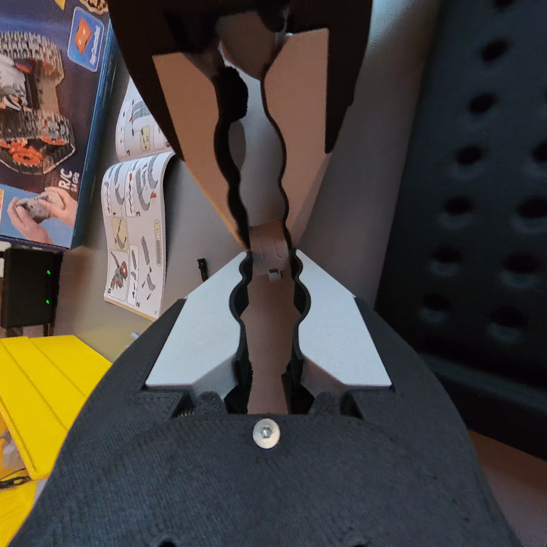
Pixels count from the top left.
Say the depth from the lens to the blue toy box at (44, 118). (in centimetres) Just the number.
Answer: 26.6
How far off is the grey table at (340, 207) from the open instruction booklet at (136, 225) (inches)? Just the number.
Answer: 8.8
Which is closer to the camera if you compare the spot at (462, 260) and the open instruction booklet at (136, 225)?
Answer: spot at (462, 260)
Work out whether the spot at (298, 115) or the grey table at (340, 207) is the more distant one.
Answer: grey table at (340, 207)
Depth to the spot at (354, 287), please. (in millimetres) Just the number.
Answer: 141
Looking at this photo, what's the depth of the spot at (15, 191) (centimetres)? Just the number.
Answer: 27.0
